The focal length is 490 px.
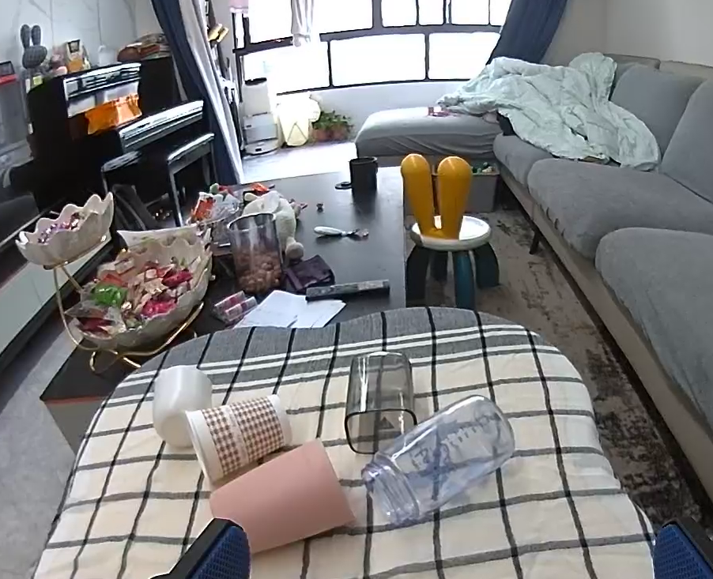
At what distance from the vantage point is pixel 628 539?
31.8 cm

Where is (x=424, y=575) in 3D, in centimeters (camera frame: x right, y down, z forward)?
(4.7, 22.0, 32.7)

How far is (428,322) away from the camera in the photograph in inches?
25.14

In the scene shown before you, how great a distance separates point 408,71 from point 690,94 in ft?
11.078

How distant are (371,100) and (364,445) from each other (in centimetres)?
475.3

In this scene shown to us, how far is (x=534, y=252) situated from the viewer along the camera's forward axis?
196.6 cm

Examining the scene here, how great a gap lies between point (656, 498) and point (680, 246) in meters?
0.611

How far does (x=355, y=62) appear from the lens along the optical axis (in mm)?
4590

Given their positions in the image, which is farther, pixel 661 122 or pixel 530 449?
pixel 661 122

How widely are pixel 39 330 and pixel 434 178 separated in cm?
186.2

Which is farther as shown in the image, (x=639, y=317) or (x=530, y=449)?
(x=639, y=317)

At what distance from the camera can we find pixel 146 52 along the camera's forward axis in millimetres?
2971

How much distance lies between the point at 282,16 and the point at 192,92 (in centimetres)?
154.3

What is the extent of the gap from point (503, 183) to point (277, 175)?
1811 mm

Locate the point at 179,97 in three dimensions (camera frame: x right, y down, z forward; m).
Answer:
(-1.381, -1.493, 3.354)

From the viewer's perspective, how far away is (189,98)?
3320 millimetres

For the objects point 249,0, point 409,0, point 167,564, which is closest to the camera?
point 167,564

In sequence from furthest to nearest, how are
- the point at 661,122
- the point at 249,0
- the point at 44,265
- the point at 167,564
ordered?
1. the point at 249,0
2. the point at 661,122
3. the point at 44,265
4. the point at 167,564

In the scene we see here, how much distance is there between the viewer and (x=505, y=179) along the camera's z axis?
234.6cm

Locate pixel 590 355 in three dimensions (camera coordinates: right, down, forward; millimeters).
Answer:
(692, 181, 1322)

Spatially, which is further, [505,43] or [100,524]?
[505,43]

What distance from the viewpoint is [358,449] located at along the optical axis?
0.460 m

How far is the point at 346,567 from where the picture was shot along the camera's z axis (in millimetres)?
344
